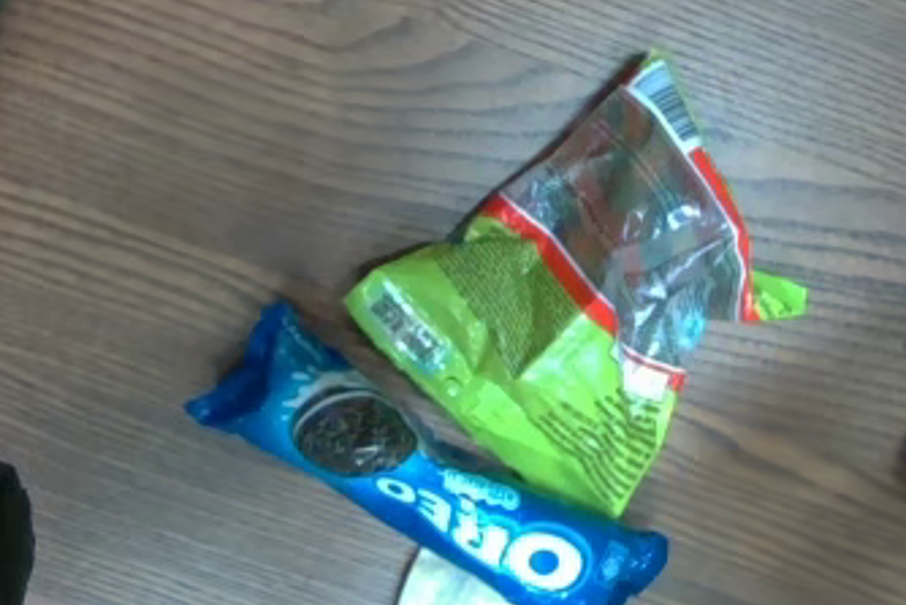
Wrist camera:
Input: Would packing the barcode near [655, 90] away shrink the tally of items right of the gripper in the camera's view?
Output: yes
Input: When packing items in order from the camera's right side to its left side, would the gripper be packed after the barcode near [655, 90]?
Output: yes
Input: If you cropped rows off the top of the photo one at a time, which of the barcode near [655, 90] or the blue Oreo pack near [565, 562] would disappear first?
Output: the barcode
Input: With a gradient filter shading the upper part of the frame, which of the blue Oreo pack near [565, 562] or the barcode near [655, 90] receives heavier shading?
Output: the barcode
